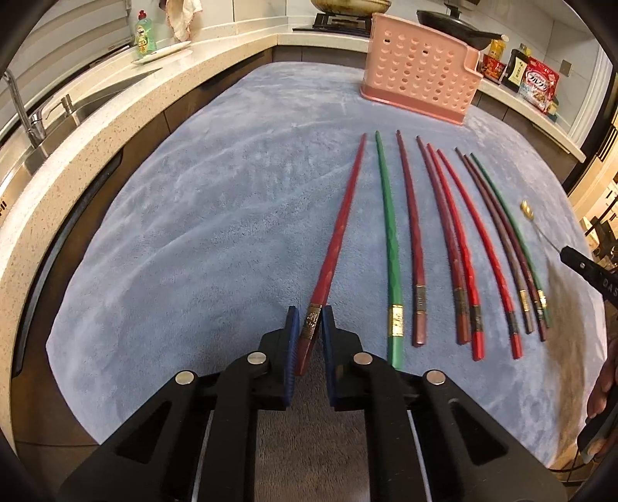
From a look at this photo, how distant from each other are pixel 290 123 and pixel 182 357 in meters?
0.250

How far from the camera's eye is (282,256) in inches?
6.05

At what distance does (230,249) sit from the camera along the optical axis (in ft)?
0.505

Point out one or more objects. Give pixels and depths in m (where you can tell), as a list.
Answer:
- blue-grey mat (192, 231): 0.159 m
- red chopstick (342, 228): 0.168 m
- pink perforated utensil holder (420, 83): 0.259 m
- sink (61, 133)

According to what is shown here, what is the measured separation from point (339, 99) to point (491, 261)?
288 mm

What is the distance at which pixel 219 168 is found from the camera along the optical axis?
196mm

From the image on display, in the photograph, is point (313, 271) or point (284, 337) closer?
point (284, 337)

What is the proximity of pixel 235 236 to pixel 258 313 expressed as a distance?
0.057 m

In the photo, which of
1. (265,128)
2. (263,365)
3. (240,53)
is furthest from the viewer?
(240,53)

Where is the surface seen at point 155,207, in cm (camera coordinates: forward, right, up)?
(17.0, -13.2, 3.7)

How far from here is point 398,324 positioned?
13.2cm

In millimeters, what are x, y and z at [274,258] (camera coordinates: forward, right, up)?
(153, -23, -5)

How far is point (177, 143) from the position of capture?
221 mm

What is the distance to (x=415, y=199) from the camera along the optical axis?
0.623 feet

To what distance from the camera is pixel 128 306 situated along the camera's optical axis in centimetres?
12.6

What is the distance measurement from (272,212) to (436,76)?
320 millimetres

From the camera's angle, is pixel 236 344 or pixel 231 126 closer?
pixel 236 344

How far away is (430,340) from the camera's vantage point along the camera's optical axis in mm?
130
